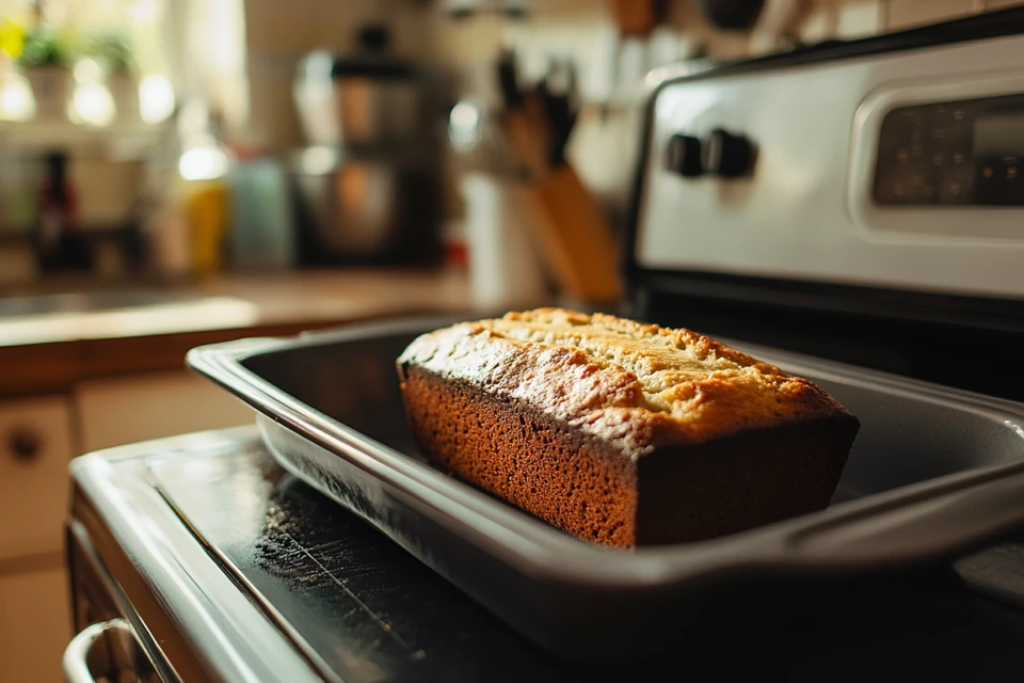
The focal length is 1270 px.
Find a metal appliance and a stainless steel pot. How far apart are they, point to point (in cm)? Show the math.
Metal appliance: at (367, 158), depth ~ 172.8 cm
Stainless steel pot: at (365, 207), depth ~ 170.9 cm
Offset across the image ~ 6.9 cm
Depth offset = 172.8 - 170.9 = 1.9 cm
Total distance = sqrt(offset across the image**2 + depth offset**2) = sqrt(6.9**2 + 1.9**2) = 7.2 cm
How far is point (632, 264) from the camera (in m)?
1.02
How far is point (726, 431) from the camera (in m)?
0.69
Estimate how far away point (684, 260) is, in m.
0.98
